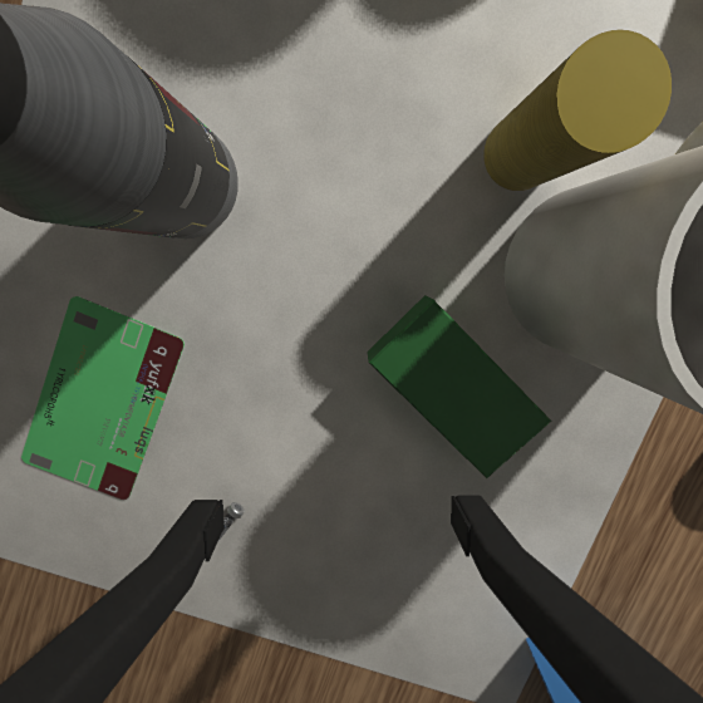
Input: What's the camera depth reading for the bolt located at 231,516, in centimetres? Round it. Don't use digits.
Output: twenty-three centimetres
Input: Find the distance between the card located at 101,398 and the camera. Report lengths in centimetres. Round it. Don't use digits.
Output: twenty-three centimetres
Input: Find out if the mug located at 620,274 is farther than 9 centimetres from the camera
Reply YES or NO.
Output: YES
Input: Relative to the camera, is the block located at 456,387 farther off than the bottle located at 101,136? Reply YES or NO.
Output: YES
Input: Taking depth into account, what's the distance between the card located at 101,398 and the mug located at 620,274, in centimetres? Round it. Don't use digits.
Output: twenty-two centimetres
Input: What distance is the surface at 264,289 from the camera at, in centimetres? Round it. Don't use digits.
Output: twenty-two centimetres
